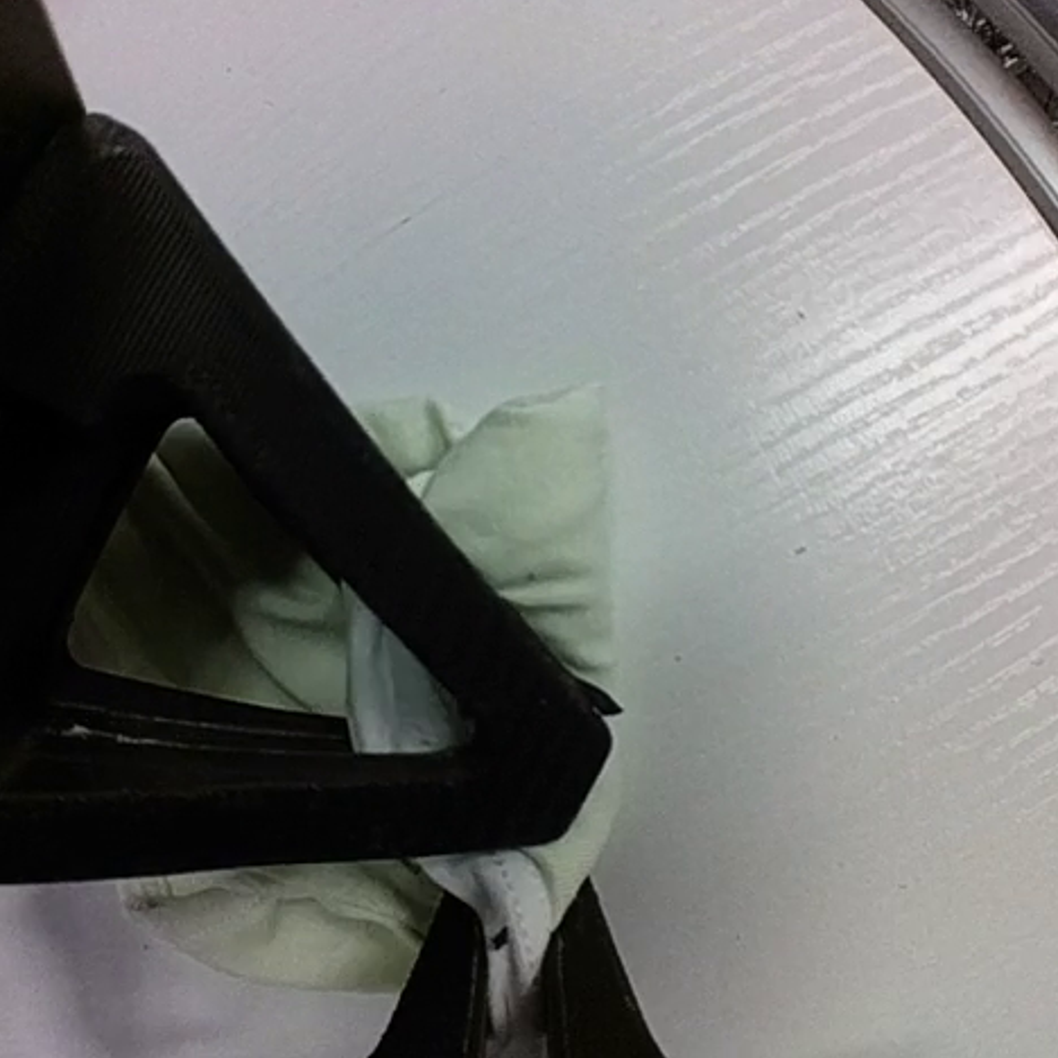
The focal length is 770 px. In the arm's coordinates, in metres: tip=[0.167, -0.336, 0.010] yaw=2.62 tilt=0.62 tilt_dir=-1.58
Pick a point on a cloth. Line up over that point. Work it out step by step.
Cloth: at (204, 600)
Where the gripper would land: (532, 886)
Error right in the image: about -0.051 m
Error up in the image: about 0.040 m
Image right, in the arm's axes = (cos(yaw), sin(yaw)) = (cos(2.62), sin(2.62)) = (-0.867, 0.498)
Image up, in the arm's axes = (-sin(yaw), cos(yaw)) = (-0.498, -0.867)
Move = error right * image right + error up * image up = -0.051 * (-0.867, 0.498) + 0.040 * (-0.498, -0.867) = (0.024, -0.060) m
New position = tip + move = (0.167, -0.336) + (0.024, -0.060) = (0.191, -0.396) m
Length of the move = sqrt(0.024^2 + (-0.060)^2) = 0.065 m
Lined up to begin with (within 0.02 m)? 0.065 >= 0.02, so no
